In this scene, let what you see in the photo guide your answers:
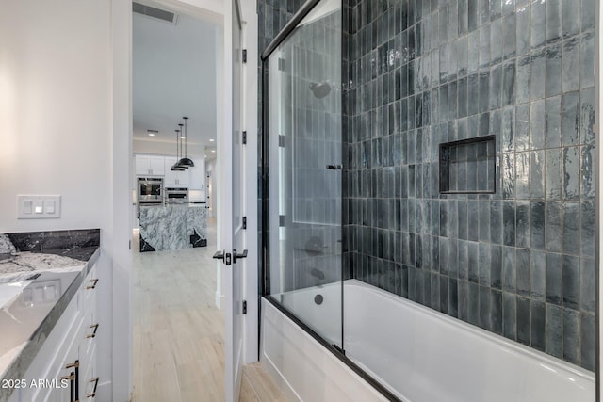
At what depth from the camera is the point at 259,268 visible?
2.17 metres

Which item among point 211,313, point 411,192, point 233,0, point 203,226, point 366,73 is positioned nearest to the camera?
point 233,0

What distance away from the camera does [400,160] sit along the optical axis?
6.79ft

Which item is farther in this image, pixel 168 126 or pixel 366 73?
pixel 168 126

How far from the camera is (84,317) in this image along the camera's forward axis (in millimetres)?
1225

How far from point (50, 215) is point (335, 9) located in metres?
1.99

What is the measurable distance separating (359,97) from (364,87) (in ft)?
0.30

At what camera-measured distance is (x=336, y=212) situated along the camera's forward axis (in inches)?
71.0

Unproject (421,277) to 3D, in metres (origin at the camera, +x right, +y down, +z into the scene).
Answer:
(0.80, 0.51, 1.93)

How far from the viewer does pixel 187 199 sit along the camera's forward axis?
1032 centimetres

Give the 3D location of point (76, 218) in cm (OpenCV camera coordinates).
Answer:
(-128, 10, 165)

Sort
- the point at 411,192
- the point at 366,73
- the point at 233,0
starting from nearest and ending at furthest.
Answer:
1. the point at 233,0
2. the point at 411,192
3. the point at 366,73

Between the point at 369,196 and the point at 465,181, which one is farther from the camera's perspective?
the point at 369,196

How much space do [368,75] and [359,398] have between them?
216 cm

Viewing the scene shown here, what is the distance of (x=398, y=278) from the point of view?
2.11 m

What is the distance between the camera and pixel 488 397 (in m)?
1.39

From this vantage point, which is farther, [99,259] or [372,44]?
[372,44]

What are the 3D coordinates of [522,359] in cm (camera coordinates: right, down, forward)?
(99, 71, 130)

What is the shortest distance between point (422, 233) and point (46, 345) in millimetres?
1874

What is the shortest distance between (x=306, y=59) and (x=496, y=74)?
1095 millimetres

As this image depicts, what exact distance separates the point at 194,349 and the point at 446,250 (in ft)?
6.57

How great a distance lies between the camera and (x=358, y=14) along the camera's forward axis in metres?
2.42

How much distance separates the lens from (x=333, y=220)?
1.83 m
